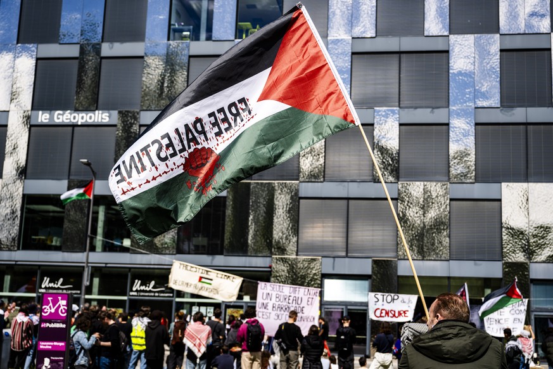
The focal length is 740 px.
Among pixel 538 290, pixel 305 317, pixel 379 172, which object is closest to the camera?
pixel 379 172

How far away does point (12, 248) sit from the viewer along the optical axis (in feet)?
103

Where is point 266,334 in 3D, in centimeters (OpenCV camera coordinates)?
(-28, 434, 2134)

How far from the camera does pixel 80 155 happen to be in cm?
3192

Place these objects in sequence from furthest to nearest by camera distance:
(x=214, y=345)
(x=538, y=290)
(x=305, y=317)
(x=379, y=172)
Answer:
(x=538, y=290) > (x=305, y=317) > (x=214, y=345) > (x=379, y=172)

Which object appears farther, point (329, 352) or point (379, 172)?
point (329, 352)

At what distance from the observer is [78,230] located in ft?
102

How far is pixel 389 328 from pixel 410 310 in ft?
19.8

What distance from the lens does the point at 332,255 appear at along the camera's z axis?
97.3ft

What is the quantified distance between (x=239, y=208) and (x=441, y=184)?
8.24 m

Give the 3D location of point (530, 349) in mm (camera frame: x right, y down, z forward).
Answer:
(6831, 4420, 19797)

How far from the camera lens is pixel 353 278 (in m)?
29.6

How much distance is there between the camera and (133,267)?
30.7 metres

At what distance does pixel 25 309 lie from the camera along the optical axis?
17.4m

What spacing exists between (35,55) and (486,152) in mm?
19888

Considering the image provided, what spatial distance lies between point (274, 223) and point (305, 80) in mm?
21516

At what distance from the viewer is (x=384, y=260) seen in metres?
29.3

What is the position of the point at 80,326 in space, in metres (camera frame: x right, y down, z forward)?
(-3.88, 2.82, 14.59)

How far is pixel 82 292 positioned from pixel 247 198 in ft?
25.8

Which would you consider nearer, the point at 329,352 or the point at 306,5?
the point at 329,352

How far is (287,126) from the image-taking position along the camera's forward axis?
27.8 feet

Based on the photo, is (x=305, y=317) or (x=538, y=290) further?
(x=538, y=290)

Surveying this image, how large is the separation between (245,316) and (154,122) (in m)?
10.6
